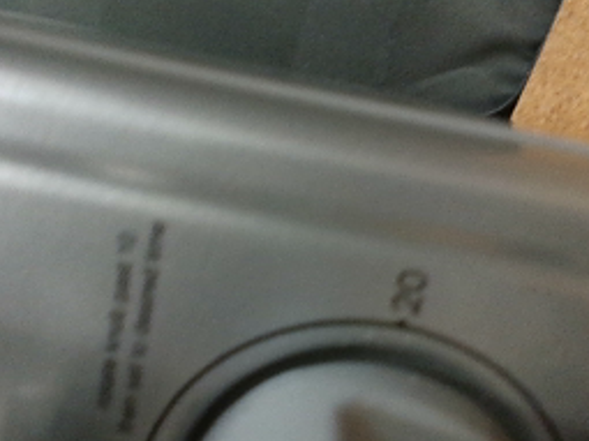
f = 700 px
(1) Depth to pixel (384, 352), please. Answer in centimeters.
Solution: That's 6.6 centimeters.
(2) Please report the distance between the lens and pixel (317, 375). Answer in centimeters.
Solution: About 6.6 centimeters from the camera.
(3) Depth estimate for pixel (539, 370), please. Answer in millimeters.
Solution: I'd estimate 66 millimeters.
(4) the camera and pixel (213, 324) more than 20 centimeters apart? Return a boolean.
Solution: false
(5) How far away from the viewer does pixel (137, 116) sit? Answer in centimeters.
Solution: I'd estimate 6.2 centimeters.
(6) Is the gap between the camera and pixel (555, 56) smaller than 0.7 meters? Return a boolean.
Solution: true
